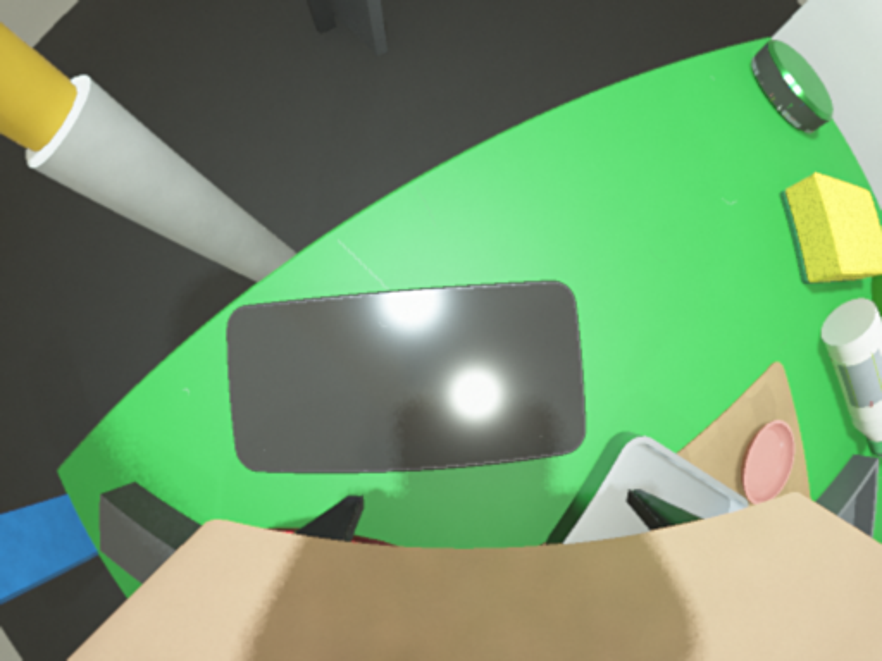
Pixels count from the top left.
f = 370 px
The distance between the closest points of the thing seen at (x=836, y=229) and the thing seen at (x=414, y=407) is 18cm.
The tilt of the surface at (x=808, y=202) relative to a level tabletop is 90°.
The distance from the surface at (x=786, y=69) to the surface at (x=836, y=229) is 14cm.
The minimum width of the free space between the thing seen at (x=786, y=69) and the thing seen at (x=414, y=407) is 27cm.
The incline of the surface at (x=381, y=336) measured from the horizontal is 0°.
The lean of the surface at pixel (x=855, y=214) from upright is 90°.
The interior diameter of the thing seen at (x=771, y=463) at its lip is 5cm.
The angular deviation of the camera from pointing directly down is 5°.
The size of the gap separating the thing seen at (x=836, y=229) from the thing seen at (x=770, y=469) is 10cm.
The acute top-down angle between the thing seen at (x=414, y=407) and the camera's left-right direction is 4°.
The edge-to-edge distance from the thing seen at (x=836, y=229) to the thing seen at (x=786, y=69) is 6cm.
